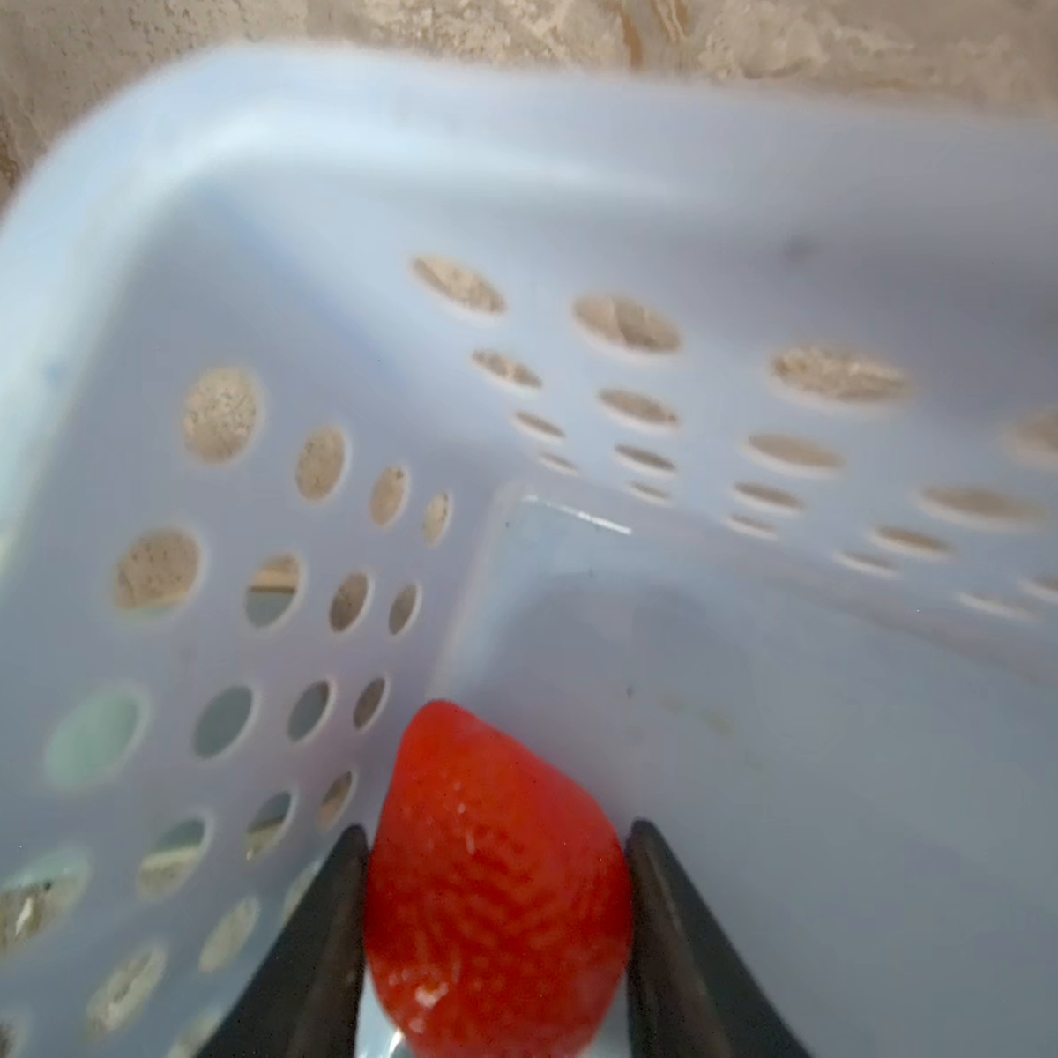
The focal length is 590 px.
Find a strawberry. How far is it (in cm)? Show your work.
Location: (498, 879)
Endpoints: (368, 879), (629, 879)
Size in pixels = 629 - 368 = 261 px
Actual size ~ 3.6 cm
Depth = focal length * actual size / size in pixels = 590 * 3.6 / 261 = 8.1 cm
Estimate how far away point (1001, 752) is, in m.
0.09
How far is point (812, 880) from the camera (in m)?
0.09
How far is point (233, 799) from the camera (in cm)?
7.4
